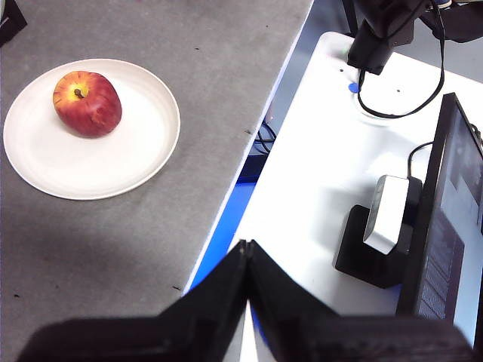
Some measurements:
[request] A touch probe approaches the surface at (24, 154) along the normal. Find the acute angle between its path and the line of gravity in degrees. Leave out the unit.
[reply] 14
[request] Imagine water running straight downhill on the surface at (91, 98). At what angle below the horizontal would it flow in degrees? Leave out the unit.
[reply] 17
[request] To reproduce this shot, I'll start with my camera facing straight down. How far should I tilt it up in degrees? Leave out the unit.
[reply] 25
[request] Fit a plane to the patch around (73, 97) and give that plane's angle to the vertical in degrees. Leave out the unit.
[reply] 72
